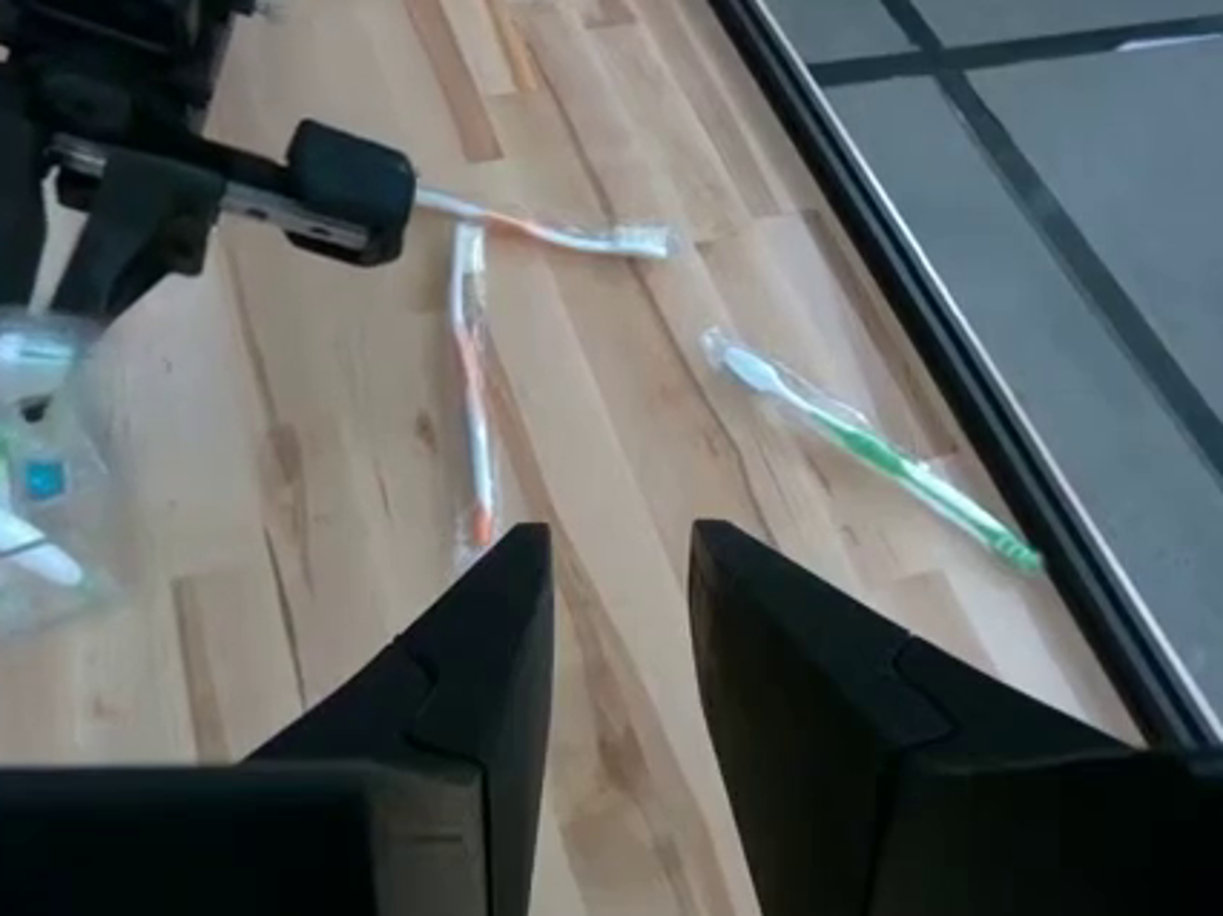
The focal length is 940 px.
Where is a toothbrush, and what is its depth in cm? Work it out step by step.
Position in the image: (845, 429)
Endpoints: (705, 334), (1040, 560)
Size in the image = sqrt((1040 - 705)**2 + (560 - 334)**2) = 404 px
Real size ~ 20.0 cm
Distance = focal length * real size / size in the image = 940 * 20.0 / 404 = 46.5 cm
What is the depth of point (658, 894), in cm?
37.3
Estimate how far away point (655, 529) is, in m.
0.451
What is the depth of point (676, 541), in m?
0.448
